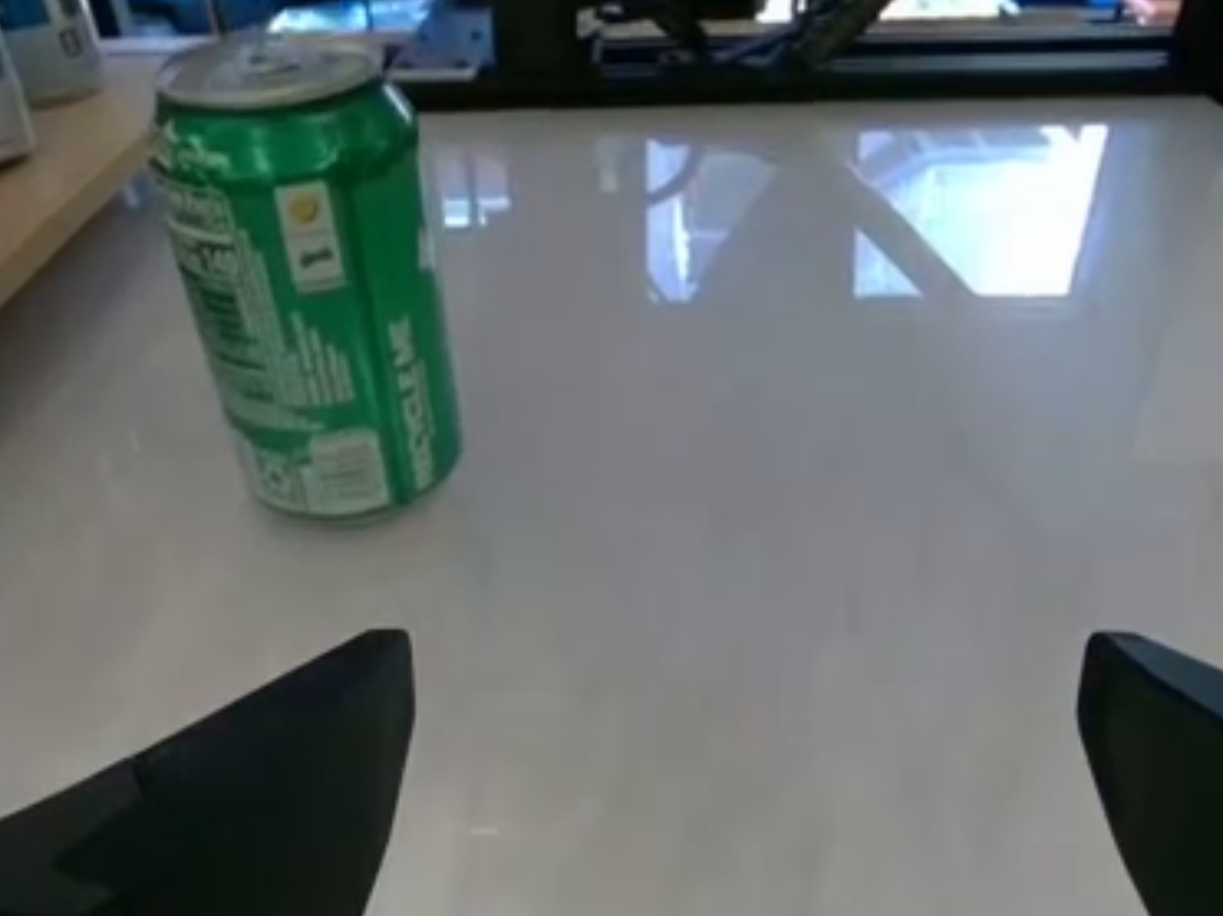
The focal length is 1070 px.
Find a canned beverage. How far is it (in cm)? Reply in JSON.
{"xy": [285, 159], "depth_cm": 23.5}
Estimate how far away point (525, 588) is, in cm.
28.3
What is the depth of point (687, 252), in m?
0.436
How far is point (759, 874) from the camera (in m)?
0.215
